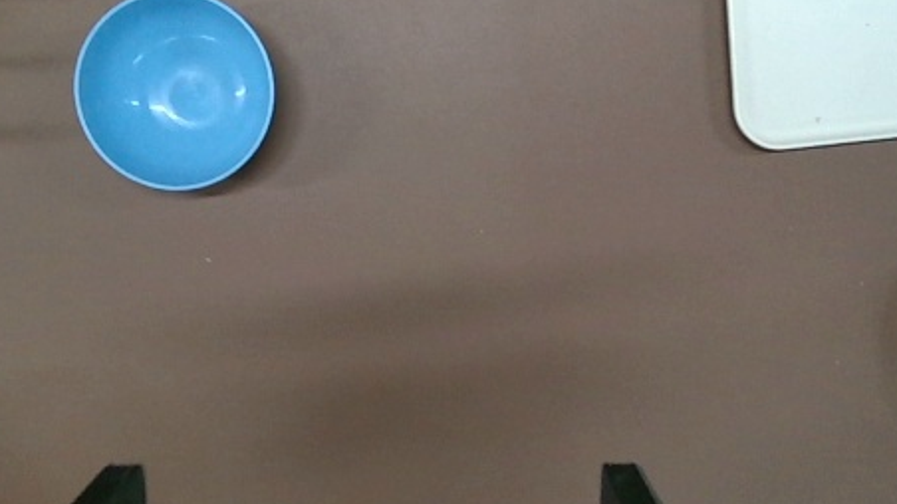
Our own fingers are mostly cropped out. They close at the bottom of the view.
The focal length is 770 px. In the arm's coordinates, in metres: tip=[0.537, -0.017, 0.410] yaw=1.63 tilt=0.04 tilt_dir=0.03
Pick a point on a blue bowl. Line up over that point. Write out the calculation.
Blue bowl: at (173, 76)
Where the gripper would land: (412, 203)
Offset right in the image ≈ -0.171 m
Offset up in the image ≈ 0.097 m
Image right, in the arm's axes = (cos(yaw), sin(yaw)) = (cos(1.63), sin(1.63)) = (-0.059, 0.998)
Image up, in the arm's axes = (-sin(yaw), cos(yaw)) = (-0.998, -0.059)
Move = offset right × image right + offset up × image up = -0.171 × (-0.059, 0.998) + 0.097 × (-0.998, -0.059) = (-0.087, -0.176) m
Goal = tip + move = (0.537, -0.017) + (-0.087, -0.176) = (0.450, -0.193) m
Distance to move = √((-0.087)² + (-0.176)²) = 0.196 m
Lined up before the move (within 0.02 m)? 0.196 ≥ 0.02, so no
